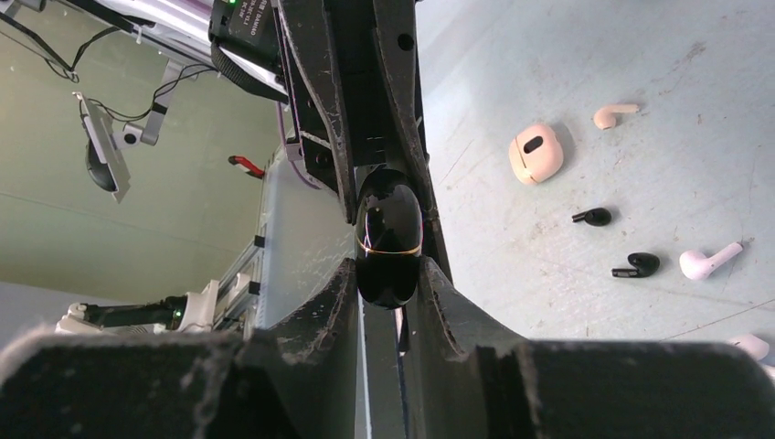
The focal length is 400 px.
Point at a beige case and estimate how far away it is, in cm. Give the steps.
Pixel: (534, 150)
Endpoints: (512, 164), (559, 143)
Apparent span = √((559 - 512)² + (164 - 143)²) = 51 px
True span ≈ 4.2 cm
Depth = focal length × true span / apparent span = 400 × 4.2 / 51 = 32.9 cm
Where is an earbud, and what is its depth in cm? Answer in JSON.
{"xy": [698, 265], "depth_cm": 23.0}
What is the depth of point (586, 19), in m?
0.37
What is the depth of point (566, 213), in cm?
32.5
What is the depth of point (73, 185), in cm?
157.0
